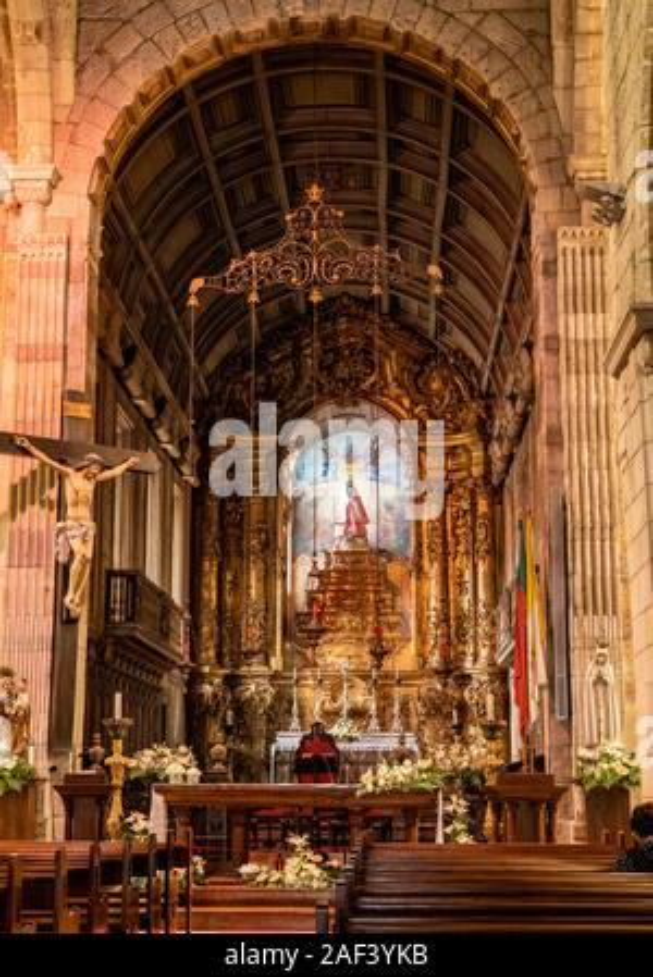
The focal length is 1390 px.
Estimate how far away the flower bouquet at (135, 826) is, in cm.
1307.8
